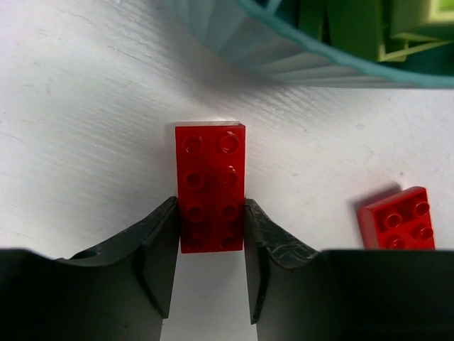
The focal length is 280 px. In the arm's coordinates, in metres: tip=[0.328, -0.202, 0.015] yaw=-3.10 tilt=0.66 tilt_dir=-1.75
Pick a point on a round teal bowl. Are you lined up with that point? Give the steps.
Round teal bowl: at (240, 30)
Going straight down, the gripper lands at: (211, 204)
Error right in the image ~ -0.002 m
Error up in the image ~ 0.067 m
Image right, in the arm's axes = (cos(yaw), sin(yaw)) = (cos(-3.10), sin(-3.10)) = (-0.999, -0.042)
Image up, in the arm's axes = (-sin(yaw), cos(yaw)) = (0.042, -0.999)
Move = error right * image right + error up * image up = -0.002 * (-0.999, -0.042) + 0.067 * (0.042, -0.999) = (0.005, -0.067) m
New position = tip + move = (0.328, -0.202) + (0.005, -0.067) = (0.333, -0.269) m
Length of the move = sqrt(0.005**2 + (-0.067)**2) = 0.067 m
Lined up (within 0.02 m)? 0.067 >= 0.02, so no
